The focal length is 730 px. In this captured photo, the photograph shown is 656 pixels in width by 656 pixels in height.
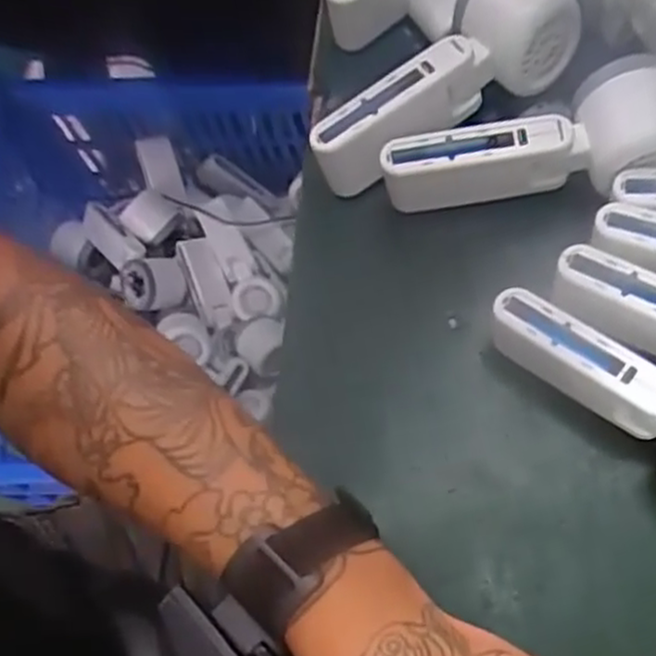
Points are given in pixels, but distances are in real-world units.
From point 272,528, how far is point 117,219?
0.672 metres

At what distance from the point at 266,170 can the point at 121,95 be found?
7.11 inches

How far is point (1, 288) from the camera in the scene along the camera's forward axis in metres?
0.346

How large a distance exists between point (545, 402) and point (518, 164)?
0.125m

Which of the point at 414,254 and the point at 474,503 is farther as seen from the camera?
the point at 414,254

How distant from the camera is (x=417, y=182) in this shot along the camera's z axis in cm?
40.4

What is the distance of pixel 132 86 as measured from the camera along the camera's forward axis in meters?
0.871

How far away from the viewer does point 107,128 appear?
920mm

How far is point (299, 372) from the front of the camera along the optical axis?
441 millimetres

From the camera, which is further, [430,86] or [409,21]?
[409,21]

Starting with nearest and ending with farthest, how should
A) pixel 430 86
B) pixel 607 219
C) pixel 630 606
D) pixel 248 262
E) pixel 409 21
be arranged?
pixel 630 606 → pixel 607 219 → pixel 430 86 → pixel 409 21 → pixel 248 262

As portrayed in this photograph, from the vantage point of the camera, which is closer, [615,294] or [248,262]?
[615,294]

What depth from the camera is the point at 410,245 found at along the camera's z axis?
0.431 metres

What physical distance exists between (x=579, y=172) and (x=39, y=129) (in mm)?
714

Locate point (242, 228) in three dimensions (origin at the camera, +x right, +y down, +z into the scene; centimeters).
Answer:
(-8.9, -10.5, 87.8)

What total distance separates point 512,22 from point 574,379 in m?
0.194

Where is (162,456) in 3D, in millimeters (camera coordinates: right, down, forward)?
(-66, 54, 313)

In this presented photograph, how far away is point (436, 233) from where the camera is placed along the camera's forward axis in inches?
16.85

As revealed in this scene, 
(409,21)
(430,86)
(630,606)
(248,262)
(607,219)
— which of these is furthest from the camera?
(248,262)

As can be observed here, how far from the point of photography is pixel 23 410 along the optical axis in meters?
0.338

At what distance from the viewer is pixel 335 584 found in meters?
0.277

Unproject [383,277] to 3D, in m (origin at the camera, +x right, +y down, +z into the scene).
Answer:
(0.033, -0.027, 0.432)

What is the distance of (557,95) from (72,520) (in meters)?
0.427
